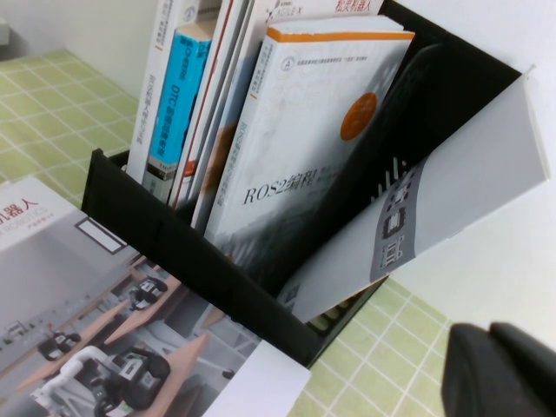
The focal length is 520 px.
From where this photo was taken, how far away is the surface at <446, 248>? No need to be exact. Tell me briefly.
Its depth is about 60 cm.
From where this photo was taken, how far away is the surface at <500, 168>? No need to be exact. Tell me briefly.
Its depth is about 35 cm.
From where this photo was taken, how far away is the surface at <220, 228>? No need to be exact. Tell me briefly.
Its depth is about 45 cm.
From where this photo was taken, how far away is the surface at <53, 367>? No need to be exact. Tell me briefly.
Its depth is about 34 cm.
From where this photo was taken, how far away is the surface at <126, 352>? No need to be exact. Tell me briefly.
Its depth is about 36 cm.
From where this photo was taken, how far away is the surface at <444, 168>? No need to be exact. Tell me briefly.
Its depth is about 43 cm.
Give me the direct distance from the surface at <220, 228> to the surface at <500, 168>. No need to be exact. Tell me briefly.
About 23 cm.
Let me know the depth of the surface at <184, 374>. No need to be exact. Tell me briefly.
About 36 cm from the camera.
